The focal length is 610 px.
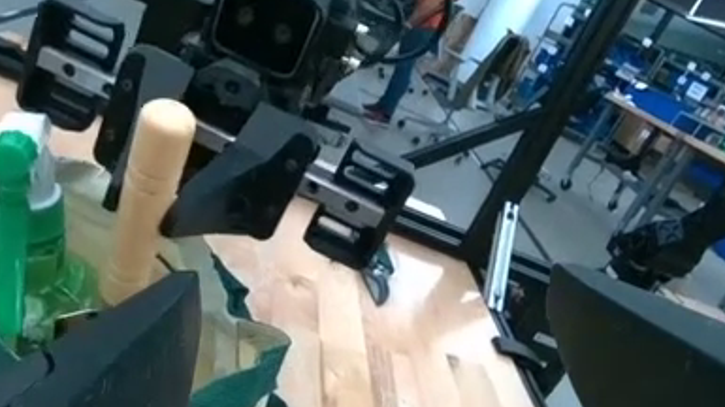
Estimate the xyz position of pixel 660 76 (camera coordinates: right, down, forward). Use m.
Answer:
(2.383, -1.028, 5.058)

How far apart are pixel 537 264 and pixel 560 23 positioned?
4.219 metres

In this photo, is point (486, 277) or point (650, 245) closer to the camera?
point (486, 277)

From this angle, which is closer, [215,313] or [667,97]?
[215,313]

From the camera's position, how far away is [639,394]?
0.085 meters

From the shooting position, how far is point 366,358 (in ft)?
1.825

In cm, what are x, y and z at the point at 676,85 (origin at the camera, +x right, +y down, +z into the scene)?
(249.9, -94.5, 502.9)

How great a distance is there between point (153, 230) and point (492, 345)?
0.553 m

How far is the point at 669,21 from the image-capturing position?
5.157m

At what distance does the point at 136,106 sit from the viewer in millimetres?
238

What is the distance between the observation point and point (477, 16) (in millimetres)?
4837

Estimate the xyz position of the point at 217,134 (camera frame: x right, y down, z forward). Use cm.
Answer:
(-6.5, -3.1, 26.6)

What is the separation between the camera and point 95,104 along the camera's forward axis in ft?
0.903

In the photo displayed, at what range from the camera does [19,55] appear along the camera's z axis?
0.750 m

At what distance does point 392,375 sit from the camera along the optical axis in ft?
1.820

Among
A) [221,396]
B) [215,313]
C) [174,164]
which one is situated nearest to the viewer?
[174,164]

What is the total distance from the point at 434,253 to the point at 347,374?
0.355m

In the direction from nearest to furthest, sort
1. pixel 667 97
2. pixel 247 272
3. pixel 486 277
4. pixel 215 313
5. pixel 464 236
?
pixel 215 313, pixel 247 272, pixel 486 277, pixel 464 236, pixel 667 97

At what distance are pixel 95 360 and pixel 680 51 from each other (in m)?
5.828

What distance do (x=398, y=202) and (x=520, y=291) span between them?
26.78 inches

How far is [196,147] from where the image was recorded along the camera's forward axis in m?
0.278

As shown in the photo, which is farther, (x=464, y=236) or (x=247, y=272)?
(x=464, y=236)

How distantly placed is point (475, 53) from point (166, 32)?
13.581ft
